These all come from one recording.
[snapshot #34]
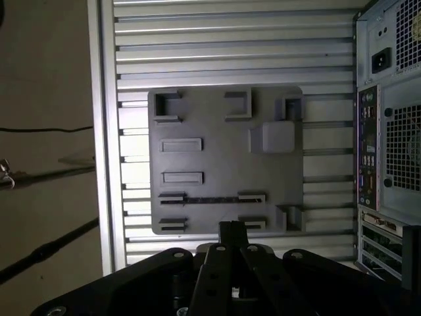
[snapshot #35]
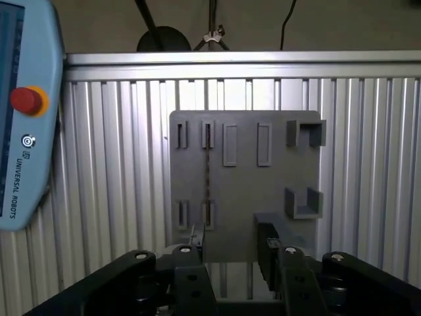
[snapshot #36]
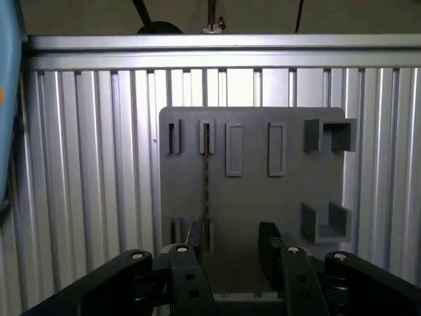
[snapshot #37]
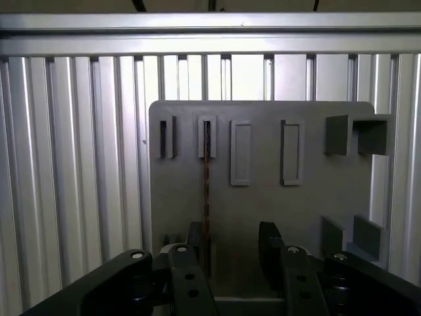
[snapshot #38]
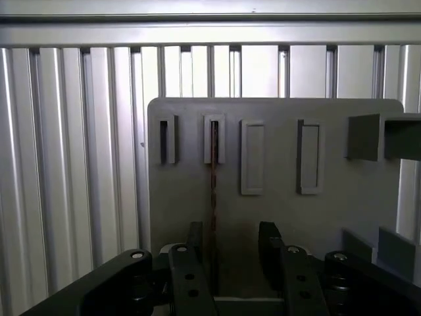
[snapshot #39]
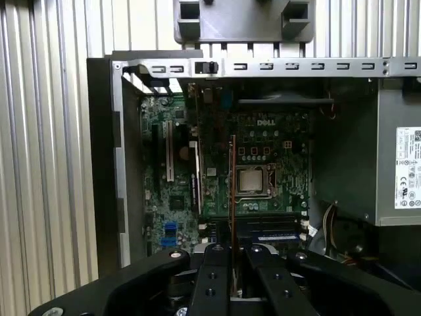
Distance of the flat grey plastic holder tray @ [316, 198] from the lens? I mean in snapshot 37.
24.3 centimetres
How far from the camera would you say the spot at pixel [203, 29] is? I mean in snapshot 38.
20.5 centimetres
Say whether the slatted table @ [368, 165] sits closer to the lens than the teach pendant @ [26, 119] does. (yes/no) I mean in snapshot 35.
no
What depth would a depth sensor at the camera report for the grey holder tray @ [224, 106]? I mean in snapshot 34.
36.4 centimetres
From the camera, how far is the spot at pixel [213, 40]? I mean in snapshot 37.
23.4 centimetres
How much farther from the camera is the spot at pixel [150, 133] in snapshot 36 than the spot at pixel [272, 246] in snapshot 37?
17.4 centimetres
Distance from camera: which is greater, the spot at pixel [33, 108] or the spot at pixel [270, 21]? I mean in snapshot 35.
the spot at pixel [270, 21]
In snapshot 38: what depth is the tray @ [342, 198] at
21.4 centimetres
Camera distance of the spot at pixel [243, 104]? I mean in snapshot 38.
20.3 centimetres
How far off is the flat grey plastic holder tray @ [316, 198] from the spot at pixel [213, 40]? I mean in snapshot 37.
17.3 centimetres
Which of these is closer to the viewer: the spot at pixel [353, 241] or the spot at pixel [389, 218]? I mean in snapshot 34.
the spot at pixel [389, 218]
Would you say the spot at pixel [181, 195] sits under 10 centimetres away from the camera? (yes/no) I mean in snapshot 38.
no
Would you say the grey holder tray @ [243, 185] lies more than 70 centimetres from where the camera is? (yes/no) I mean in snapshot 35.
no
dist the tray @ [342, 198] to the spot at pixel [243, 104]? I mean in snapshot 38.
11.3 centimetres
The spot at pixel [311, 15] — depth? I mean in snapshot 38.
20.5 centimetres
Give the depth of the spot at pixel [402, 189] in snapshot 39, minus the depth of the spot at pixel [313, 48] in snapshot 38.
3.9 centimetres
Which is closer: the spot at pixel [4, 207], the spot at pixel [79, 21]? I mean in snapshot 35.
the spot at pixel [4, 207]
